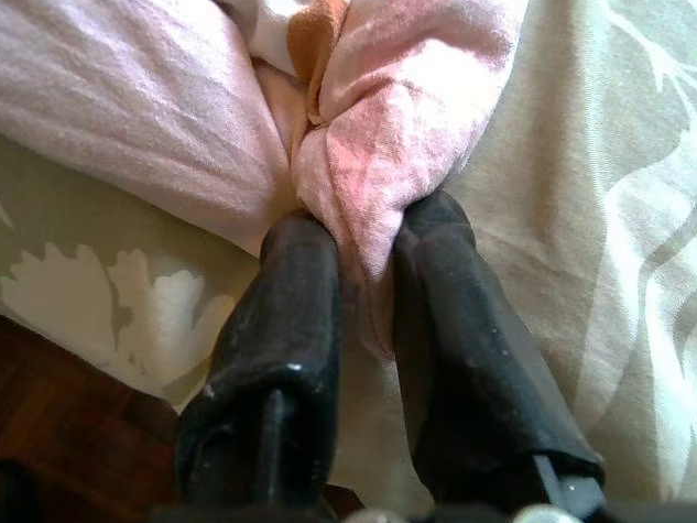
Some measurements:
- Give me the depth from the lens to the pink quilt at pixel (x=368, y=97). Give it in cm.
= 8.2
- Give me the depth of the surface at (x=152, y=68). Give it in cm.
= 7.7
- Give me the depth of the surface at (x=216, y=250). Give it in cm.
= 9.9
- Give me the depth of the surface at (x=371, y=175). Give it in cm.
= 7.8
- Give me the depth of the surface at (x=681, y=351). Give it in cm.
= 9.1
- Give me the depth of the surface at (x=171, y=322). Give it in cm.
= 10.5
